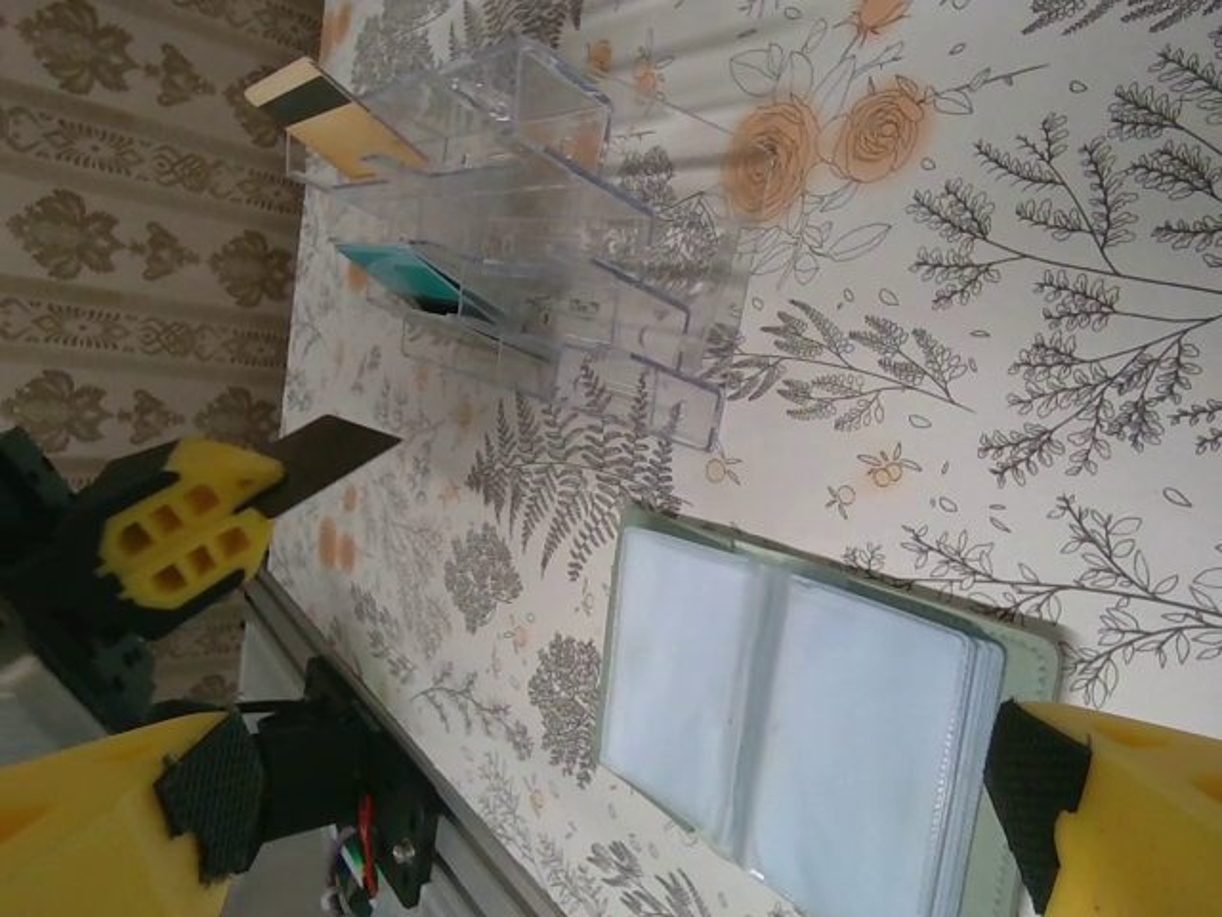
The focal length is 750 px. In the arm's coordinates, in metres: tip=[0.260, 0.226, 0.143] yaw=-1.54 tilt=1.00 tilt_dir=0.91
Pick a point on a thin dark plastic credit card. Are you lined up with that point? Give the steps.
Thin dark plastic credit card: at (335, 455)
Going straight down, the gripper lands at: (1037, 646)
Gap right in the image ≈ -0.213 m
Gap up in the image ≈ 0.063 m
Image right, in the arm's axes = (cos(yaw), sin(yaw)) = (cos(-1.54), sin(-1.54)) = (0.031, -1.000)
Image up, in the arm's axes = (-sin(yaw), cos(yaw)) = (1.000, 0.031)
Move = gap right × image right + gap up × image up = -0.213 × (0.031, -1.000) + 0.063 × (1.000, 0.031) = (0.056, 0.215) m
Goal = tip + move = (0.260, 0.226) + (0.056, 0.215) = (0.316, 0.441) m
Distance to move = √(0.056² + 0.215²) = 0.222 m
Lined up (within 0.02 m)? 0.222 ≥ 0.02, so no
